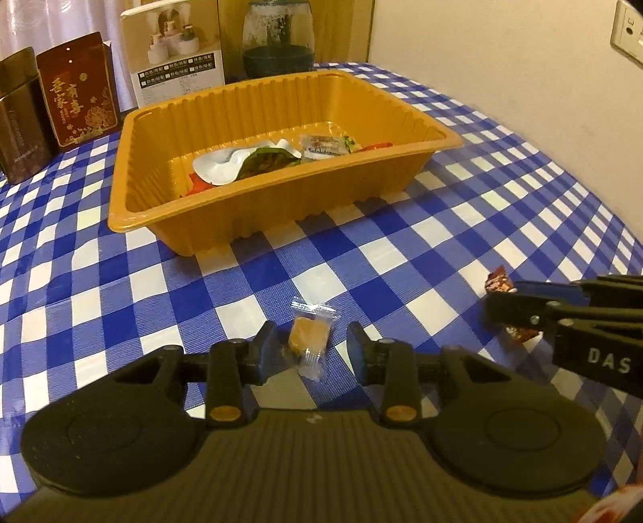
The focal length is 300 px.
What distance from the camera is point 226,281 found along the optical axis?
200 millimetres

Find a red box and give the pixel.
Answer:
(80,89)

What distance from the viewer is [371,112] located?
30.5 centimetres

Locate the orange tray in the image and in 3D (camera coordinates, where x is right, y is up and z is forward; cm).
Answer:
(257, 217), at (-4.0, 2.6, 21.0)

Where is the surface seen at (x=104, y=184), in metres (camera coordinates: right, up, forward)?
(-0.235, 0.079, 0.272)

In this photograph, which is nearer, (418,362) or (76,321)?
(418,362)

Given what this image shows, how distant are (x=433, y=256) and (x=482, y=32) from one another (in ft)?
1.564

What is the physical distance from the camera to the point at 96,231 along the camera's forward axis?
224 mm

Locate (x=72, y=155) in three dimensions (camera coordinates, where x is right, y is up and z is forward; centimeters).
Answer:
(-35.9, 14.8, 32.2)

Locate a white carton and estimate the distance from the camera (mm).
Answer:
(177, 52), 308 mm

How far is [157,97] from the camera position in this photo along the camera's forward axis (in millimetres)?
341

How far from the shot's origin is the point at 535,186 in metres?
0.309

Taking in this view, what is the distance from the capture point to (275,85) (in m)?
0.312

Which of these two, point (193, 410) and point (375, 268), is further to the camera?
point (375, 268)

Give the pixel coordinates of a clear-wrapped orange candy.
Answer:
(308, 336)

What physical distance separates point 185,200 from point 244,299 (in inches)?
2.94

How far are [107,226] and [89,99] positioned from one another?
25.0 centimetres

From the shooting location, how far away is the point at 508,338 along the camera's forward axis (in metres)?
0.171

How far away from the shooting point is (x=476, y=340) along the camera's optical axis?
6.77 inches

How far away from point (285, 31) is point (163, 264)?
0.408 meters

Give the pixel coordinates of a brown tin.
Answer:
(20,117)

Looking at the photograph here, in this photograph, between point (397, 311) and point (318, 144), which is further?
point (318, 144)
